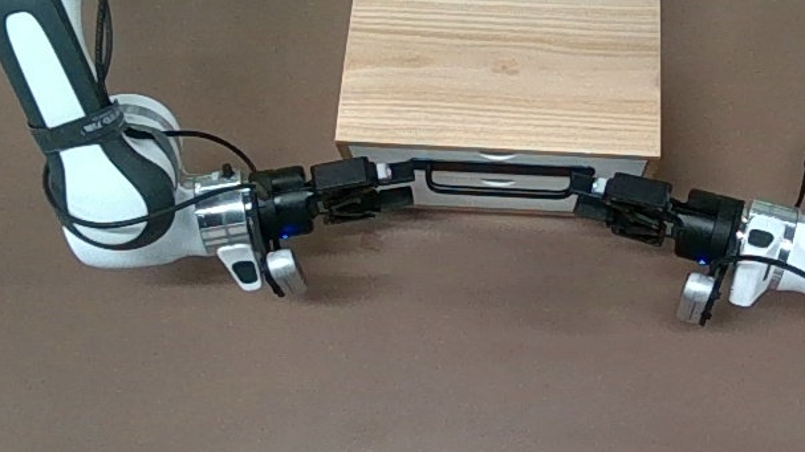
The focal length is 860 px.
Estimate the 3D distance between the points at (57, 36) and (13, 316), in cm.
54.1
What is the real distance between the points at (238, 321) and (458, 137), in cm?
38.6
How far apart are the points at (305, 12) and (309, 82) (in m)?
0.113
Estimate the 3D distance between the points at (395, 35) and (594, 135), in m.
0.248
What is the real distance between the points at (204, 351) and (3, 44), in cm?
48.8
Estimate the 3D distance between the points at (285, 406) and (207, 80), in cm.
46.5
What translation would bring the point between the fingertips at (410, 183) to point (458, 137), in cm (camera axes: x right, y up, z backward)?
5.4, 4.8, 2.8
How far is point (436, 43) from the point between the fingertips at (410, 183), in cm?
15.9
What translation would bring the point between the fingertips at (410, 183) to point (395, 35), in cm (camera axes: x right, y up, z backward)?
-1.7, 16.5, -0.9
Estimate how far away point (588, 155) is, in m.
0.928
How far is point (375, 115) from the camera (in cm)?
93.1
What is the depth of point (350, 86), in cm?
94.0
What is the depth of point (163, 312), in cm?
108.2
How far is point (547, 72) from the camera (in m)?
0.946
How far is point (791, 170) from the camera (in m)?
1.138
